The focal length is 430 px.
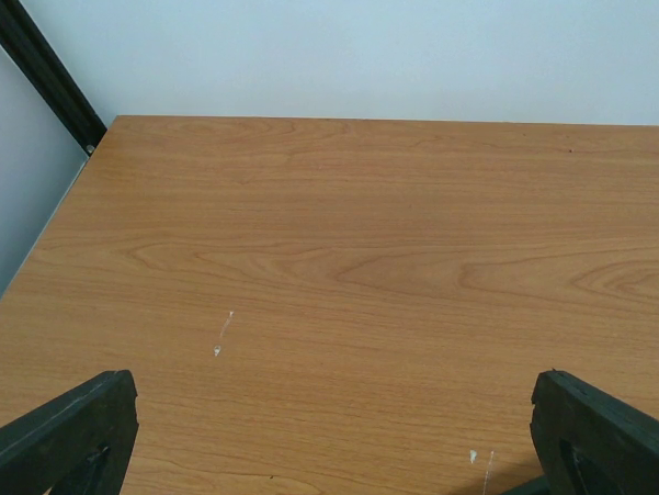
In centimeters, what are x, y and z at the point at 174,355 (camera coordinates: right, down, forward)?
(-12.5, 8.7, 34.7)

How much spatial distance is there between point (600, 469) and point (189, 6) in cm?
46.8

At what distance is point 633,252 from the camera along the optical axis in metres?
0.36

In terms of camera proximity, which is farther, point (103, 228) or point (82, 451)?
point (103, 228)

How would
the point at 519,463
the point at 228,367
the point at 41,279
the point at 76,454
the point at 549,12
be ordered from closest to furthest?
the point at 76,454
the point at 519,463
the point at 228,367
the point at 549,12
the point at 41,279

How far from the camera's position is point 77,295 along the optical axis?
15.32 inches

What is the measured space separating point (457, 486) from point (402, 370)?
0.08 meters

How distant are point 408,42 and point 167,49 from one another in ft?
0.83

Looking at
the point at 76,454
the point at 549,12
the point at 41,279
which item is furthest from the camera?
the point at 41,279

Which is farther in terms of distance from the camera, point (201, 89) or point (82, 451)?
point (201, 89)

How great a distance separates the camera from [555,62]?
0.40m

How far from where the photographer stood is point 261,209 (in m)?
0.43

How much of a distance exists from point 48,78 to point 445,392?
519 millimetres

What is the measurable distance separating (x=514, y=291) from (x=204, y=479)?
0.898 feet

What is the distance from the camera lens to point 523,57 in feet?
1.32

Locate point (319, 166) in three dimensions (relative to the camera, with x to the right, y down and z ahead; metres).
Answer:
(-0.010, -0.086, 0.453)

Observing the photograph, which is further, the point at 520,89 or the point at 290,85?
the point at 290,85

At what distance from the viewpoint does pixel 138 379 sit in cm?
33.9

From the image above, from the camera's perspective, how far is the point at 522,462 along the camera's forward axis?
281 millimetres

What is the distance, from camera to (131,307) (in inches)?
14.81

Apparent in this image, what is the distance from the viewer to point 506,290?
0.35m

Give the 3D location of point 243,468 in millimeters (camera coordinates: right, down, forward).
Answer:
(-59, 152, 295)

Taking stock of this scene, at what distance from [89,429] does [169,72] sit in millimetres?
479
